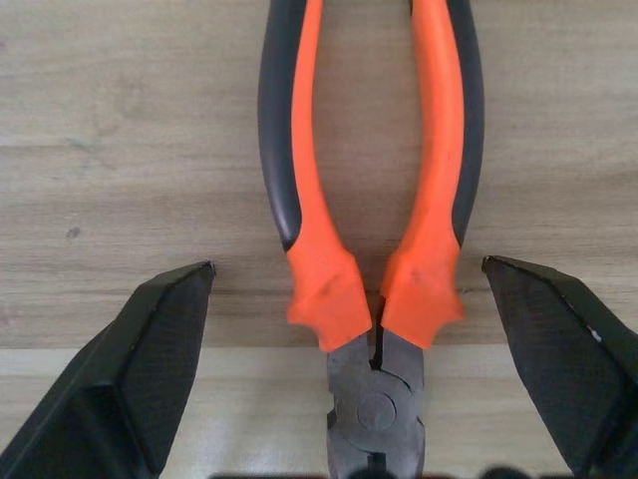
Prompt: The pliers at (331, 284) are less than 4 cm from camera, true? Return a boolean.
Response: False

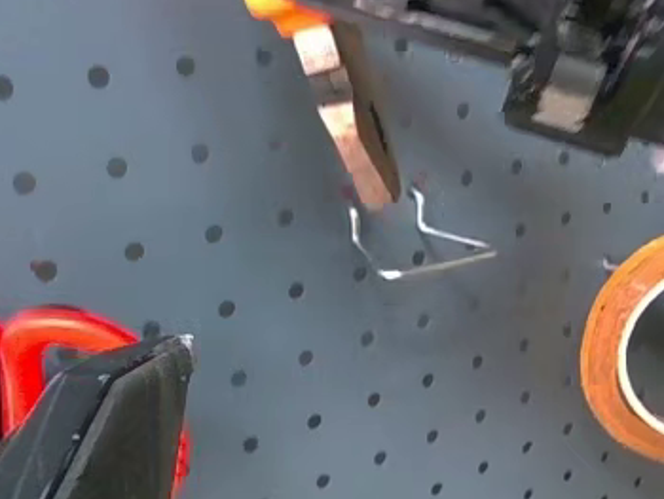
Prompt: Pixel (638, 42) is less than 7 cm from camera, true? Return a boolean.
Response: False

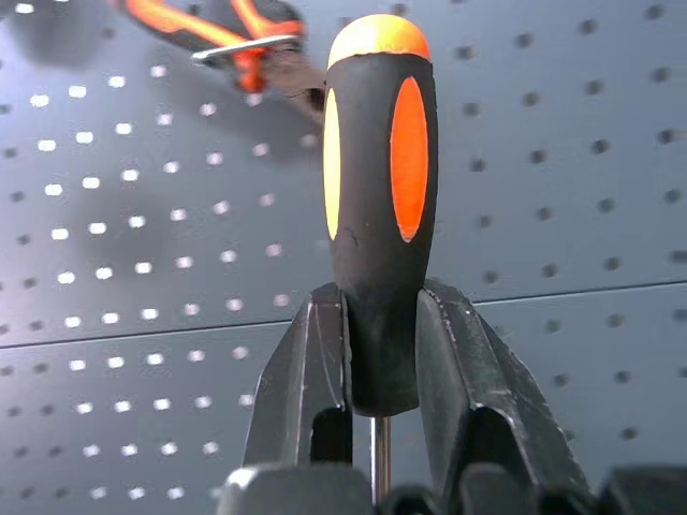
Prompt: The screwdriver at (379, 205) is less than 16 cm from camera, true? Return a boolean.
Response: True

